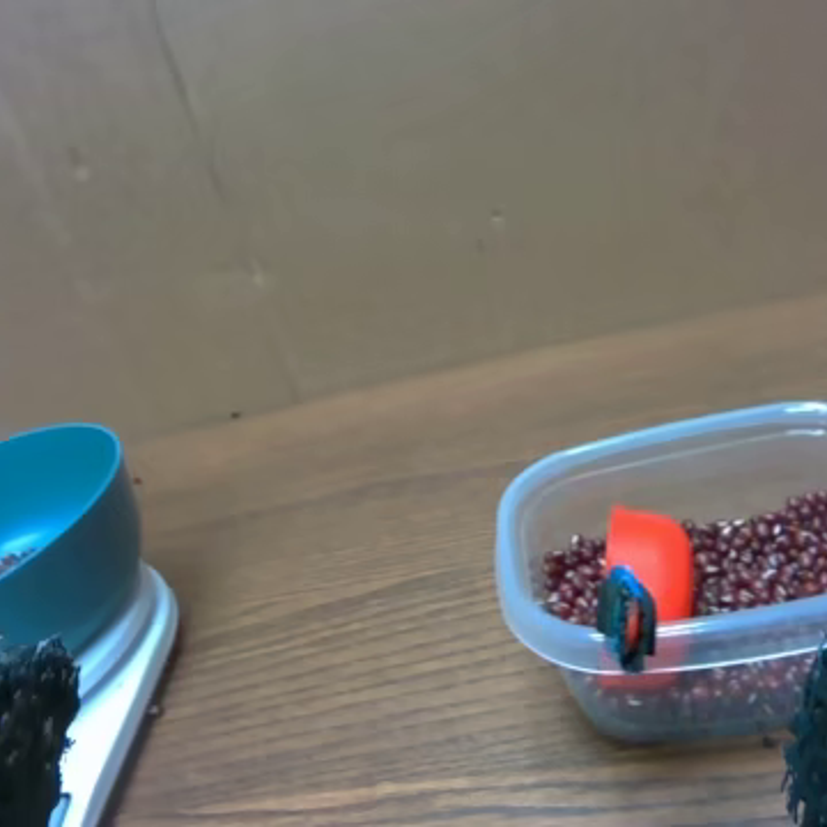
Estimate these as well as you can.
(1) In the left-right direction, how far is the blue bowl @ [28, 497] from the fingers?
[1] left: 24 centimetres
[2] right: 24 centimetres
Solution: [1] left: 24 centimetres
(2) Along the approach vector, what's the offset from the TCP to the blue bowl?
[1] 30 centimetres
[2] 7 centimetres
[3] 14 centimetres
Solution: [1] 30 centimetres
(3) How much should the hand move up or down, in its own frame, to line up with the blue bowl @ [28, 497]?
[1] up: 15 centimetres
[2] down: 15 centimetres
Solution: [2] down: 15 centimetres
